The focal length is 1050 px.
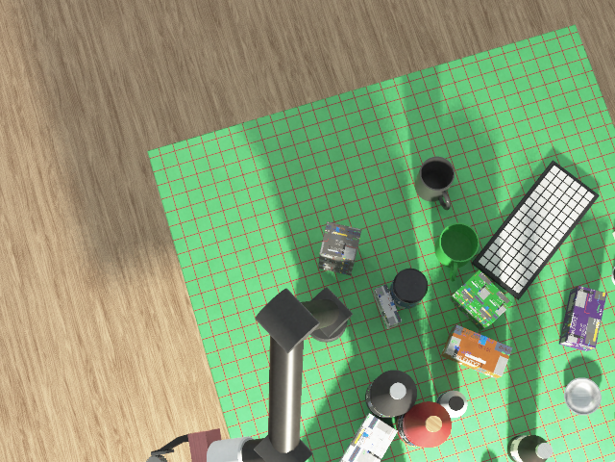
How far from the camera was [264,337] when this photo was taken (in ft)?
7.539

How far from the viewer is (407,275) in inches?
87.18

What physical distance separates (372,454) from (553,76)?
0.954 metres

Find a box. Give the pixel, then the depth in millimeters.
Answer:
[386, 306], 2243 millimeters

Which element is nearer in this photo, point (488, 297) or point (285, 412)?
point (285, 412)

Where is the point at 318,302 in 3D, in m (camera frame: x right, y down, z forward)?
(0.020, 0.131, 1.921)

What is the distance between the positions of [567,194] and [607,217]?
104mm

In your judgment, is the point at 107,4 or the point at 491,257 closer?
the point at 491,257

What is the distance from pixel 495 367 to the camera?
2.212 metres

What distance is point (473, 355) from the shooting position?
221.6cm

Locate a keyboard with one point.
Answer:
(535,229)

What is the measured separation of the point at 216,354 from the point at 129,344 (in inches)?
30.27

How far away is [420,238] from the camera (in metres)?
2.342

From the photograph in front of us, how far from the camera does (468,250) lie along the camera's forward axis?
7.654ft

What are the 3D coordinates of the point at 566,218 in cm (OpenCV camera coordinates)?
(57.6, -2.9, 233.8)

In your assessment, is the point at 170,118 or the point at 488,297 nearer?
the point at 488,297

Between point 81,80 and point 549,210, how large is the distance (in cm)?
151.3

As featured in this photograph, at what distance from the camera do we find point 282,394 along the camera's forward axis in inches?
67.01

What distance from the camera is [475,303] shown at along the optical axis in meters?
2.169
